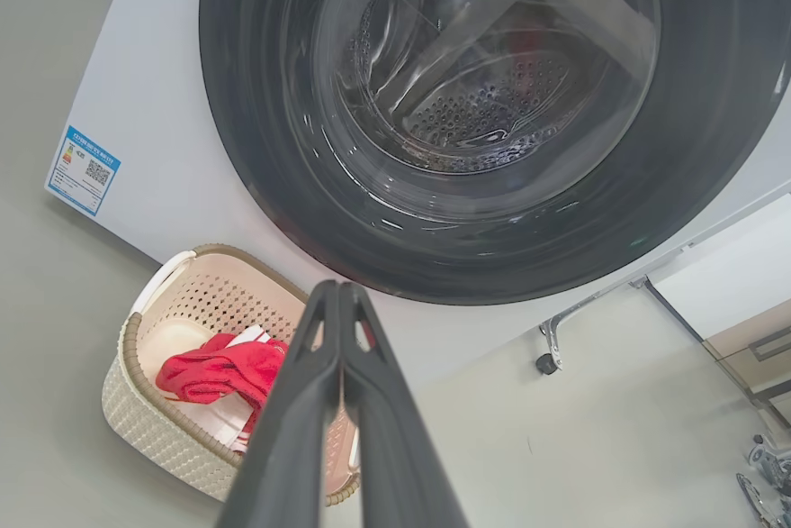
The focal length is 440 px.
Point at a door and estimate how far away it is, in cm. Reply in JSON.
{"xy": [261, 127], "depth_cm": 40.4}
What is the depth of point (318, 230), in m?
0.45
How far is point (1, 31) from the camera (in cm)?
67.8
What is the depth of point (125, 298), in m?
0.54
